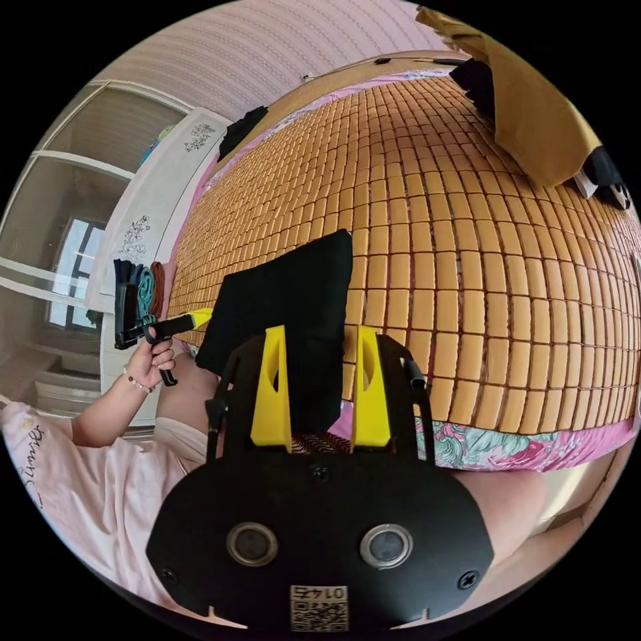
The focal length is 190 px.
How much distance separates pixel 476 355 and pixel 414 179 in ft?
0.737

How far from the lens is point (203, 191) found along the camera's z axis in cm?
89.8

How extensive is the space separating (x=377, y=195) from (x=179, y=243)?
3.935 feet

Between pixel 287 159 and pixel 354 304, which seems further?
pixel 287 159

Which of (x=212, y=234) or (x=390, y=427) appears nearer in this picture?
(x=390, y=427)

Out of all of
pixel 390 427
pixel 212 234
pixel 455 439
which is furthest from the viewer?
pixel 212 234

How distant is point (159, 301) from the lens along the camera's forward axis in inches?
27.43

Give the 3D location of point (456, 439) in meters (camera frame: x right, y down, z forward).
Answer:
(0.132, 0.109, 0.134)

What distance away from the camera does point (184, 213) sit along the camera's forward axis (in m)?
0.992

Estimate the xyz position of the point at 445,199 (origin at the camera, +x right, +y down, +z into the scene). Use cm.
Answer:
(14.5, -14.9, 15.9)

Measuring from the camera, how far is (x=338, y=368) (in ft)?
0.645

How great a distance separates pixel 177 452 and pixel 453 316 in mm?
518

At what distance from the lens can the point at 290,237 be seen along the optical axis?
294mm

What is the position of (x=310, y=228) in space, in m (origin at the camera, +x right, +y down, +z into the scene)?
(-0.017, -0.155, 0.272)

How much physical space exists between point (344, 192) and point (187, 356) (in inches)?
24.73

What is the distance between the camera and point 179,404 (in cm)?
36.5

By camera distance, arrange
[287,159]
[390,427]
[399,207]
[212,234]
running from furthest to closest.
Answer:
[212,234] → [287,159] → [399,207] → [390,427]

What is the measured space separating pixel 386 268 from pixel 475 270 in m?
0.094

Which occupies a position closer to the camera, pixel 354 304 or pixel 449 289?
pixel 449 289

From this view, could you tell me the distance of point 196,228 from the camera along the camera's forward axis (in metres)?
0.707

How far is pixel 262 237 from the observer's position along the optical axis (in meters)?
0.344

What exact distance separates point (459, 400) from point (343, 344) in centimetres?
13.3

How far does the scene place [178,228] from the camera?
0.987 meters
